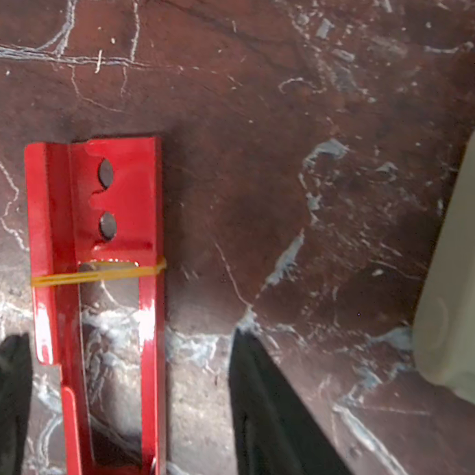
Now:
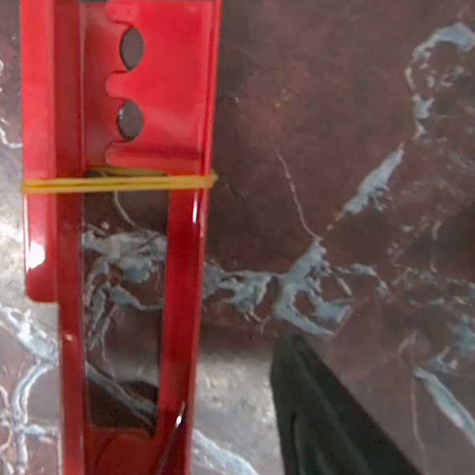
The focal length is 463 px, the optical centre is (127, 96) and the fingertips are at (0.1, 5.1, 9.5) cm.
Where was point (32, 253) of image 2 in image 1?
[42, 330]
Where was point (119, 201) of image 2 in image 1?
[105, 287]
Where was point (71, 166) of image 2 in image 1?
[67, 263]
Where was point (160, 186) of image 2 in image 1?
[128, 274]
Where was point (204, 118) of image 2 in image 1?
[155, 222]
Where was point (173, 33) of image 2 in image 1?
[132, 162]
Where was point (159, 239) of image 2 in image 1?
[135, 313]
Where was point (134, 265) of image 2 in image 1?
[119, 334]
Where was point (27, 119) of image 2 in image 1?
[32, 233]
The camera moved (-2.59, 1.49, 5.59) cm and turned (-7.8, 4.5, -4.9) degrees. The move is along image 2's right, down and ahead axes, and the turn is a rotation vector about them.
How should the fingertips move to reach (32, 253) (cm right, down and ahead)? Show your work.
Same point in image 1: (42, 330)
Lens distortion: small
With the camera's turn undone = (42, 330) rotated by (7.8, -4.5, 4.9) degrees = (-7, 250)
Parallax in x = -7 - 32 = -39 px
Pixels from centre = -7 - 127 = -134 px
Depth = (focal length × move right - pixels from centre × move ahead) / parallax = (463 × (-2.59) - (-134) × 5.59) / (-39) = (-1199.17 - (-749.06)) / (-39) = -450.11 / (-39) = 11.5 cm
Right of the camera ≈ -2.4 cm
Down from the camera ≈ 3.7 cm
Offset = (right, down, depth) - fingertips = (-2.4, 3.7, 11.5) - (0.1, 5.1, 9.5) = (-2.5, -1.4, 2.0) cm
Is that point where the fingertips would close? no
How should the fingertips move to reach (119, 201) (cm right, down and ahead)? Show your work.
Same point in image 1: (105, 287)
Lens distortion: small
With the camera's turn undone = (105, 287) rotated by (7.8, -4.5, 4.9) degrees = (57, 214)
Parallax in x = 57 - 119 = -62 px
Pixels from centre = 57 - 127 = -70 px
Depth = (focal length × move right - pixels from centre × move ahead) / parallax = (463 × (-2.59) - (-70) × 5.59) / (-62) = (-1199.17 - (-391.3)) / (-62) = -807.87 / (-62) = 13.0 cm
Right of the camera ≈ -0.2 cm
Down from the camera ≈ 2.8 cm
Offset = (right, down, depth) - fingertips = (-0.2, 2.8, 13.0) - (0.1, 5.1, 9.5) = (-0.3, -2.3, 3.5) cm
Is that point where the fingertips would close? no
